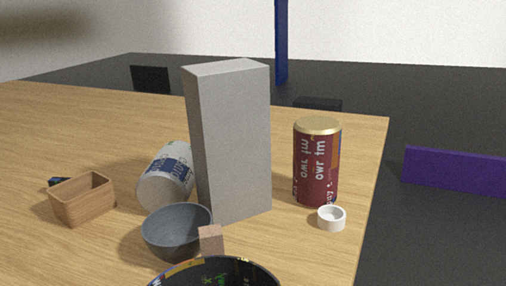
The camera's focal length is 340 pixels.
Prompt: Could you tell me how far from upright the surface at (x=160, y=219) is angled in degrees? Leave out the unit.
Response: 14

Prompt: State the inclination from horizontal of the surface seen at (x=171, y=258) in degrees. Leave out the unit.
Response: 68

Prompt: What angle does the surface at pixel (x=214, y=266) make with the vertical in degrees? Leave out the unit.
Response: 0

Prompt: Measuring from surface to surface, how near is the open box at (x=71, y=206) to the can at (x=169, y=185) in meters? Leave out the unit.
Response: 0.045

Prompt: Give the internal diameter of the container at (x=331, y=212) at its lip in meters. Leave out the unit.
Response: 0.031

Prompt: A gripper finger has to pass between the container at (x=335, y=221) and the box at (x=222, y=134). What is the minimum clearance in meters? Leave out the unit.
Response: 0.067

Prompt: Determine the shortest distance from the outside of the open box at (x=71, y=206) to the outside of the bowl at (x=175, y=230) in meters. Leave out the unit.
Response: 0.110

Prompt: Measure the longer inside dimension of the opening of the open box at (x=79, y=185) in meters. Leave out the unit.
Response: 0.067

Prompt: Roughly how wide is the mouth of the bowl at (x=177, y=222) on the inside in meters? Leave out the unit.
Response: 0.080

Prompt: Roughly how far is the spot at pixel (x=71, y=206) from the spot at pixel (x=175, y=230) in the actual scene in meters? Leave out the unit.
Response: 0.146

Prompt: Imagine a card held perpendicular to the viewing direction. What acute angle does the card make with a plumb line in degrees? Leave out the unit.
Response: 24

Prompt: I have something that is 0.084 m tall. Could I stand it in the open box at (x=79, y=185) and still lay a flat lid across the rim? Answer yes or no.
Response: no

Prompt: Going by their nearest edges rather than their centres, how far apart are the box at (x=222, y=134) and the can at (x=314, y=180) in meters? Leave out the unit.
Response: 0.038

